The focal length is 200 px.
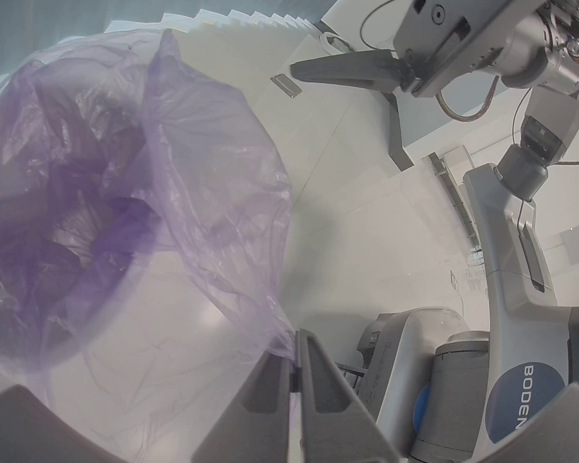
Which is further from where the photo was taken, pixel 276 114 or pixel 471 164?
pixel 471 164

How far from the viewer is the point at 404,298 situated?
2.275 feet

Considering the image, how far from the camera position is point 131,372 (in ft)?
0.783

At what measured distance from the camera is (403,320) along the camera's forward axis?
31.5 centimetres

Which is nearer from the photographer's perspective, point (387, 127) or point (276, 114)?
point (276, 114)

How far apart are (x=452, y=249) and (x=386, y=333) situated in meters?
1.483

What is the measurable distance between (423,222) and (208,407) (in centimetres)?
127.1

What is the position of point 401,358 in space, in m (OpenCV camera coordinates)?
(0.173, 0.197, 0.254)

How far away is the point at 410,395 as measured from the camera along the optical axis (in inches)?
8.46

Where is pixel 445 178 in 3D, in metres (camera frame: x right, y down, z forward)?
(1.601, -0.545, 1.705)

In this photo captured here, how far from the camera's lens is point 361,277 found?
0.590 m

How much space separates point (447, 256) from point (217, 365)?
1522mm

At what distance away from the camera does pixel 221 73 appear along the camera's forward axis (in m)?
0.520

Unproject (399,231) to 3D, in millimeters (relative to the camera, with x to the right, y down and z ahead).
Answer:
(488, -1, 822)

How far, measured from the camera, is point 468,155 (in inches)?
55.26

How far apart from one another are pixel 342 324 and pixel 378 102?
1.637 metres

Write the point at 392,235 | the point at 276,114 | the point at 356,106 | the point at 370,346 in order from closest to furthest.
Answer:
1. the point at 370,346
2. the point at 276,114
3. the point at 392,235
4. the point at 356,106

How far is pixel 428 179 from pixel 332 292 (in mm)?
1505

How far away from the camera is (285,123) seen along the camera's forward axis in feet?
1.978

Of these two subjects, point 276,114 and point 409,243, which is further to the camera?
point 409,243

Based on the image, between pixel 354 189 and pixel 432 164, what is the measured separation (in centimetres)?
173.4

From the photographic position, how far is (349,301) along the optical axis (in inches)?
21.04

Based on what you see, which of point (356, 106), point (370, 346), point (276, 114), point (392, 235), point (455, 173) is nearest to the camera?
point (370, 346)
